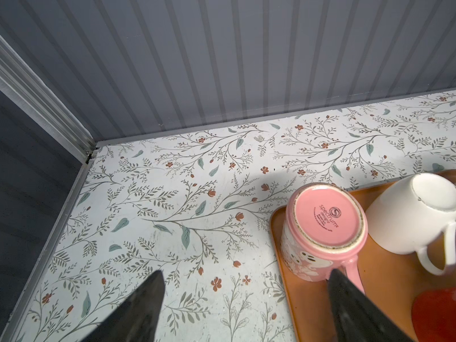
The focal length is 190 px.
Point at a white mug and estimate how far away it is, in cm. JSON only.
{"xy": [415, 210], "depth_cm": 23.0}
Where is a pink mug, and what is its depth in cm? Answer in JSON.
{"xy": [324, 236], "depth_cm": 19.8}
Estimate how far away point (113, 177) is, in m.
0.421
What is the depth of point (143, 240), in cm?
33.4
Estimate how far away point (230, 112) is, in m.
0.511
